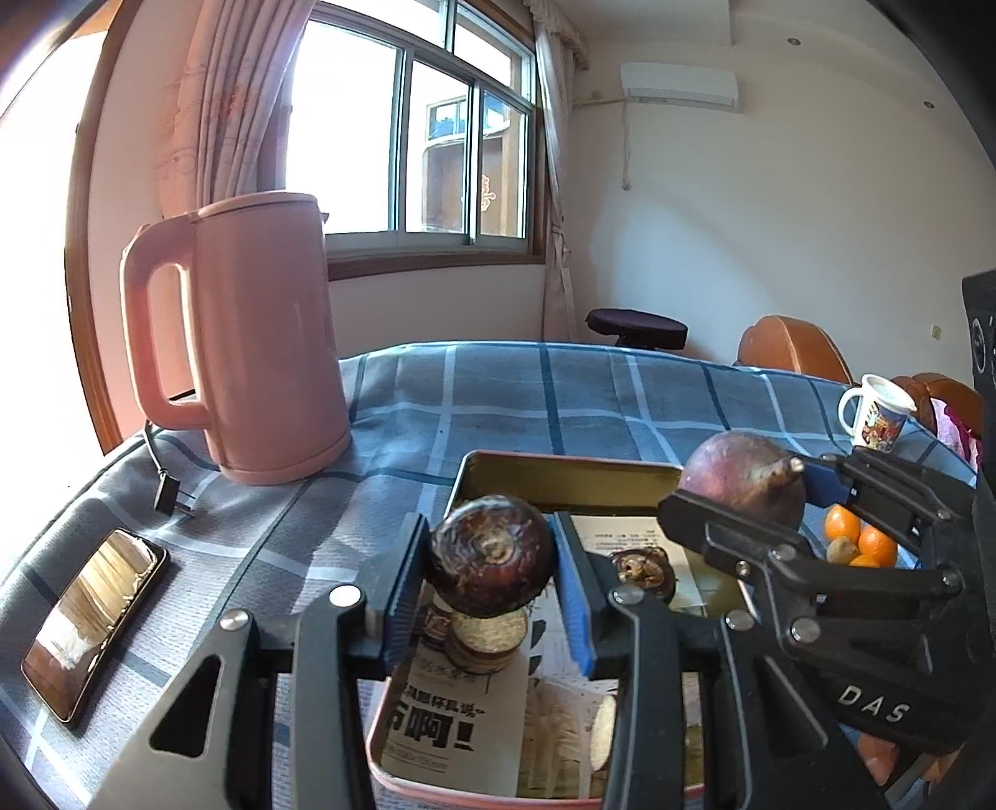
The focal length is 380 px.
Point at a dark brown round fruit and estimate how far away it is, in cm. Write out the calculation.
Location: (490, 555)
Edge pixels: (436, 590), (547, 522)
Apparent size = sqrt((547 - 436)^2 + (590 - 522)^2) = 130 px
Real size ≈ 3.7 cm
Distance = focal length * real size / apparent size = 380 * 3.7 / 130 = 10.8 cm
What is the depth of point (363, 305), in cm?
119.7
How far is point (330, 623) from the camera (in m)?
0.066
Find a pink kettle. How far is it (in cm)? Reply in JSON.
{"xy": [249, 349], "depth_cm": 24.1}
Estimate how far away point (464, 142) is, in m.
1.480
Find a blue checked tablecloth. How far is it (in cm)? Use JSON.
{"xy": [561, 399], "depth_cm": 37.9}
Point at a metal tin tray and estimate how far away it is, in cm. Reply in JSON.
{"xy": [561, 477], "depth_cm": 24.7}
